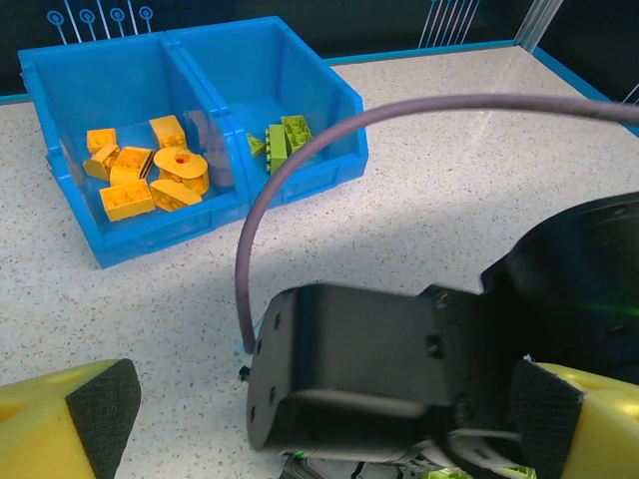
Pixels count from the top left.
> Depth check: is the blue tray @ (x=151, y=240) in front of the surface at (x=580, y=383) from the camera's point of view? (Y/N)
N
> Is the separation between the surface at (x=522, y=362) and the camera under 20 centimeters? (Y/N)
Y
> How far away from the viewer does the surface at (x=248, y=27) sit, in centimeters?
Around 49.5 centimeters.
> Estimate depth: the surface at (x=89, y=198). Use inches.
Roughly 15.7 inches from the viewpoint.
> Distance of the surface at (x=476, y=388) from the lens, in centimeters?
Approximately 12.8 centimeters.
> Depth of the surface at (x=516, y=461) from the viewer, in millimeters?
Roughly 139 millimeters from the viewpoint.
